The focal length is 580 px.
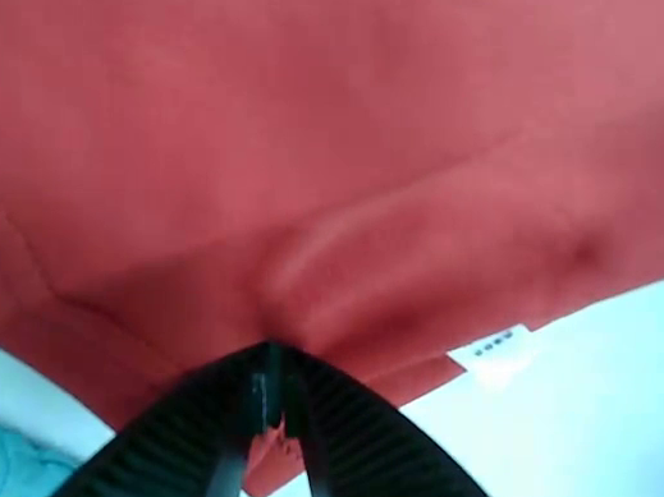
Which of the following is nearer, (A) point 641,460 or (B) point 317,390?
(B) point 317,390

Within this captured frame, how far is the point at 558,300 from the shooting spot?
114mm

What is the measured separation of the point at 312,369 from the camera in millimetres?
115

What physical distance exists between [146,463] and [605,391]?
0.09 metres

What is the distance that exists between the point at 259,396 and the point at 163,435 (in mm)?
26

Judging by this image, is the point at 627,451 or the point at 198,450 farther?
the point at 627,451

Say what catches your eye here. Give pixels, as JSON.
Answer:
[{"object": "small white tag", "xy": [497, 349]}, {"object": "red shirt", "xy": [308, 132]}]

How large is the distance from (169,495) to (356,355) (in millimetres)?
53

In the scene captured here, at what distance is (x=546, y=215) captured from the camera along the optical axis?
110mm

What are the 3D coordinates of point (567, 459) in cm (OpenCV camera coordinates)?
(5.4, 4.9, 13.5)

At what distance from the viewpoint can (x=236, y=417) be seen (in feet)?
0.33

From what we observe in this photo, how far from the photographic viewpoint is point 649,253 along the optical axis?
0.363 feet

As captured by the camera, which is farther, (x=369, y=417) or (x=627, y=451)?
(x=627, y=451)

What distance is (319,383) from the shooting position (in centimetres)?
11.0

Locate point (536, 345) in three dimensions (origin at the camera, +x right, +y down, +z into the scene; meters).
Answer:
(0.041, 0.020, 0.117)

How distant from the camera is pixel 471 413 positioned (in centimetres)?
12.6

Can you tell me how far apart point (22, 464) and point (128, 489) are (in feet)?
0.16

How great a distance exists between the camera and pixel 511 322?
4.57 inches
